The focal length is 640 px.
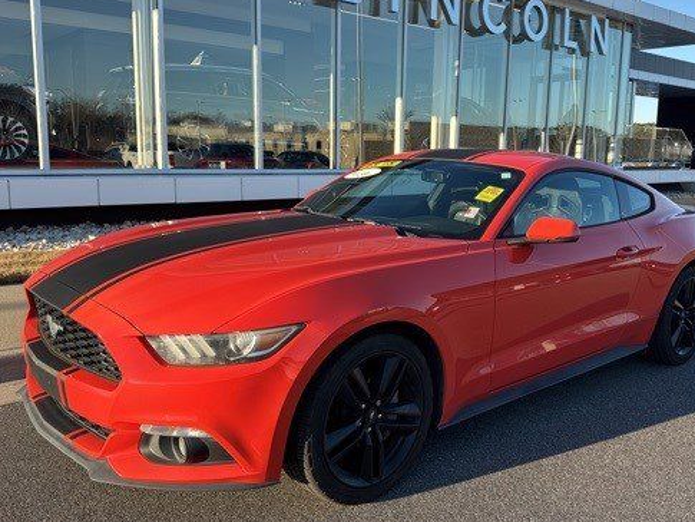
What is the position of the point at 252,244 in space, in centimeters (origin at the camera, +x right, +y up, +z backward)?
(-47, 8, -320)

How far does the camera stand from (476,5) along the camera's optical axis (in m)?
13.7

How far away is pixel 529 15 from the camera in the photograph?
14.3 metres

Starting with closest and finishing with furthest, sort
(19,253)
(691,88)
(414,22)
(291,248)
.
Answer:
(291,248), (19,253), (414,22), (691,88)

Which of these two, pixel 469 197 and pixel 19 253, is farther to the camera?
pixel 19 253

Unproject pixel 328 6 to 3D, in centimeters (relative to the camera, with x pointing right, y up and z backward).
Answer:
(-34, 473, -1184)

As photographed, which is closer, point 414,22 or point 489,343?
point 489,343

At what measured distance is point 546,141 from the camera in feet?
54.1

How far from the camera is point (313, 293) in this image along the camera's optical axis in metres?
2.56

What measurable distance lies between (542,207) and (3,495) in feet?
9.99

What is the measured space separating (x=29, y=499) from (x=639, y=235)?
375cm

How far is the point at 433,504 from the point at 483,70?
13298mm

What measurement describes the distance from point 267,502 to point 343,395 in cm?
59

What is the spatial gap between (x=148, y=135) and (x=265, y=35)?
296 cm

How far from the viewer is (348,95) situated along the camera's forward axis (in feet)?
40.5

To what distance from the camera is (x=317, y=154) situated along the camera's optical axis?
39.3ft

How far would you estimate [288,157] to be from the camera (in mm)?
11444

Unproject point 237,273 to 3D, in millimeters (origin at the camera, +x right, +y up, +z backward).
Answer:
(-462, -51, -2729)

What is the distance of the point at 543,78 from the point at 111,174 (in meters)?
11.2

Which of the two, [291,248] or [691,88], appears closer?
[291,248]

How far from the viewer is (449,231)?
133 inches

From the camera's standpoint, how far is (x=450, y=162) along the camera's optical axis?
4006mm

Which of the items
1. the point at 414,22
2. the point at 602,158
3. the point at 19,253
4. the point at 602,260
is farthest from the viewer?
the point at 602,158
